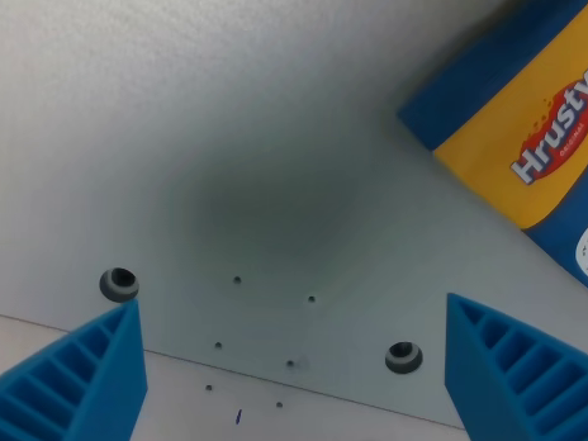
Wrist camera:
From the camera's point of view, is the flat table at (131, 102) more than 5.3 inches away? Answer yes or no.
yes

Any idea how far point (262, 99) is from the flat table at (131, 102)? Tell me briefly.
roughly 2.2 inches

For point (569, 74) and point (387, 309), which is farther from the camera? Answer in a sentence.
Point (387, 309) is deeper.

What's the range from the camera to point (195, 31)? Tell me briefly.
12.5 inches.

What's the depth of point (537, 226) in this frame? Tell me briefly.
12.3 inches, roughly.

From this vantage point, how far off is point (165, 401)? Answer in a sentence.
It's 14.8 inches away.

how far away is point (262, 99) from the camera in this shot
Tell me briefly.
Maybe 12.9 inches.

